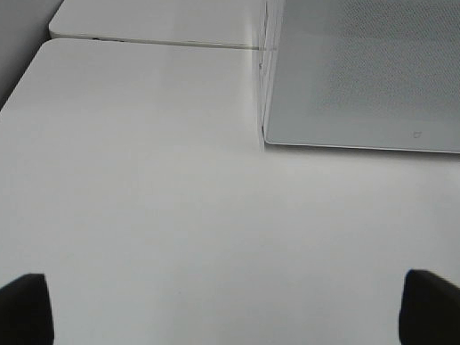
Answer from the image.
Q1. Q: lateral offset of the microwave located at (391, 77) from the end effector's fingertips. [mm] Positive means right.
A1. 167

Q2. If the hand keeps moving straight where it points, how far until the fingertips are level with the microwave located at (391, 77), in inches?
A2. 13.7

